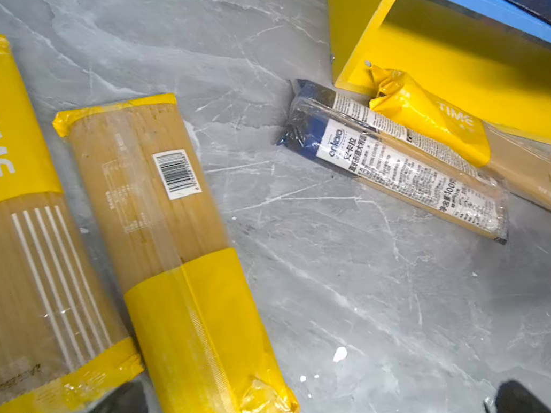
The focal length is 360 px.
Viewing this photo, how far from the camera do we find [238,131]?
13.75 inches

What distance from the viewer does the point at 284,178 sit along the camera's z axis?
0.343m

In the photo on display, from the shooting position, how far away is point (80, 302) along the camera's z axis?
0.781 ft

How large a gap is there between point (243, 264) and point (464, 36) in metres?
0.473

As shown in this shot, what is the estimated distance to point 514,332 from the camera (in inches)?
13.46

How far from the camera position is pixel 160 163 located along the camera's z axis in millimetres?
285

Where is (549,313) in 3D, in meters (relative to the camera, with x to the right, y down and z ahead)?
(0.305, 0.112, 0.362)

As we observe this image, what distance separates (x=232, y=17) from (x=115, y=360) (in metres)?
0.336

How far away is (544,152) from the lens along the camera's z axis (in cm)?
47.4

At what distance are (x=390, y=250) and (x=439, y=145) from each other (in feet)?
0.411

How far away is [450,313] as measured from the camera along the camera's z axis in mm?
331

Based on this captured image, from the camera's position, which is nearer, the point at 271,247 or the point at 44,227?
the point at 44,227

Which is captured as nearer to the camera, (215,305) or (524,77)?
(215,305)

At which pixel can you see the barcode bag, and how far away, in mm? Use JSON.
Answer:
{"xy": [187, 285], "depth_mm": 252}

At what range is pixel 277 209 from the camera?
0.328 metres

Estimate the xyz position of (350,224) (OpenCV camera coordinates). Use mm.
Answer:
(74, 17, 341)

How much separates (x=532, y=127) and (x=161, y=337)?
534mm

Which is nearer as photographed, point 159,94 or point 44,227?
point 44,227
